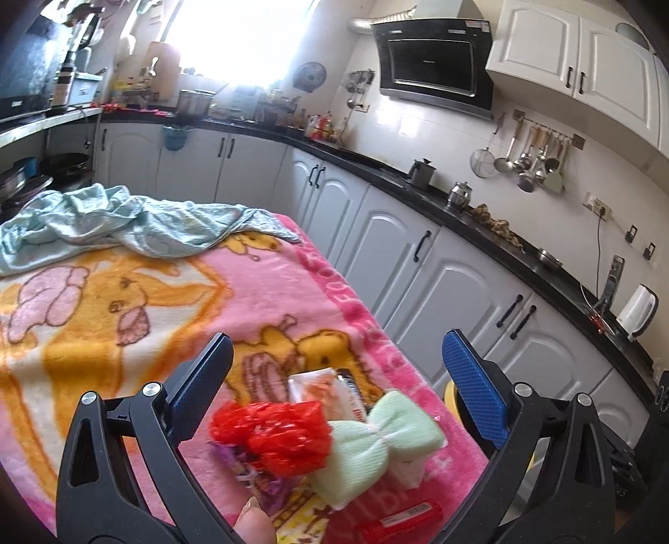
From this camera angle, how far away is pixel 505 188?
1097 mm

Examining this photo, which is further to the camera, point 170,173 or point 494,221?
point 170,173

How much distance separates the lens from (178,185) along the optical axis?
1307 millimetres

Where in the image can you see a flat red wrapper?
(401, 519)

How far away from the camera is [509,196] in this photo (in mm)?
1084

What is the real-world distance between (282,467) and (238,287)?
0.31 m

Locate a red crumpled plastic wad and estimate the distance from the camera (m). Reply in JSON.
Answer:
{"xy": [284, 435], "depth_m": 0.154}

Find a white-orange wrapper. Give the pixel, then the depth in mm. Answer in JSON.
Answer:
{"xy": [317, 384], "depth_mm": 232}

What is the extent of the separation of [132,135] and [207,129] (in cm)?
47.6

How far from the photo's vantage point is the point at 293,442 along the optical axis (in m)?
0.15

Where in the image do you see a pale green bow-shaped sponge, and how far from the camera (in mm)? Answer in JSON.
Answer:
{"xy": [376, 439], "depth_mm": 188}

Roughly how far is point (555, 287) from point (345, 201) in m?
0.98

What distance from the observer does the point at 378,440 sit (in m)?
0.19

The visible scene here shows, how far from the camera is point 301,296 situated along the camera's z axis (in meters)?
0.45

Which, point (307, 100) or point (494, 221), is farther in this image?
point (307, 100)

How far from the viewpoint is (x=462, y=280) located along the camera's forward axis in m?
0.80

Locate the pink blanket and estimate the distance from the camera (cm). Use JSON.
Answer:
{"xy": [259, 293], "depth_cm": 41.1}

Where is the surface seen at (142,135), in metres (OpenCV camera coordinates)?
(-1.078, -0.734, 1.007)

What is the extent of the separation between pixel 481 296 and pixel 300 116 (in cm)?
200.5

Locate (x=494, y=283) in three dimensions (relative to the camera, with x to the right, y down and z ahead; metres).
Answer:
(0.509, 0.055, 0.706)

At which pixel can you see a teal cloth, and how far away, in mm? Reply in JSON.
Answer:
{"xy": [125, 221], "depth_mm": 367}

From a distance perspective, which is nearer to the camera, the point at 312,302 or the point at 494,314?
the point at 312,302

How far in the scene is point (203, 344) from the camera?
0.28 m
